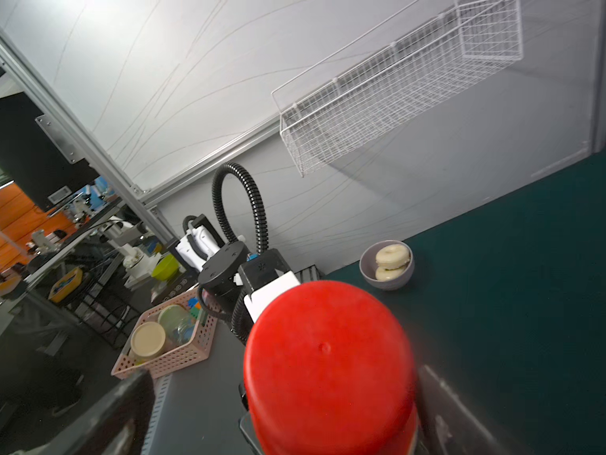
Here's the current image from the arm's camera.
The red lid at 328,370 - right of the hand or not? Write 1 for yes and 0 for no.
1

